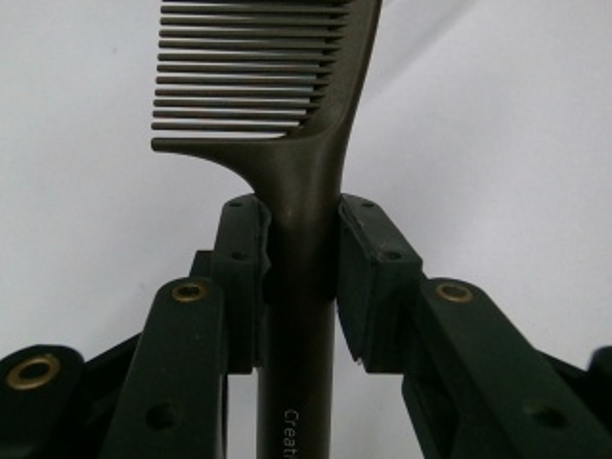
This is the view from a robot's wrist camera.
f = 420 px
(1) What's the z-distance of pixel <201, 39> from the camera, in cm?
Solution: 9.1
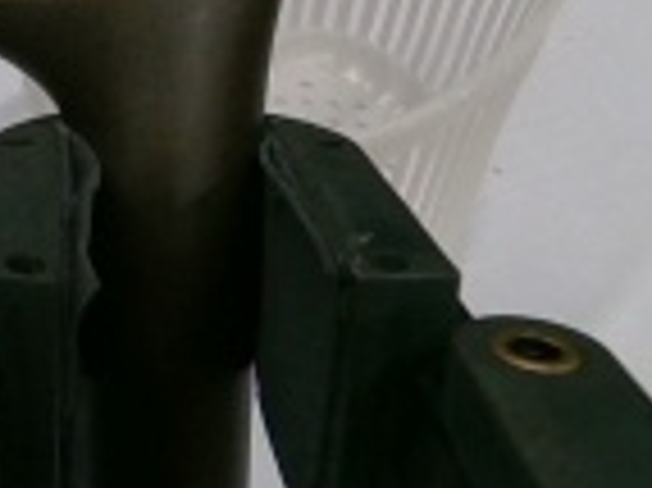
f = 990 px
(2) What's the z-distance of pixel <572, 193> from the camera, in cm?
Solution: 31.8
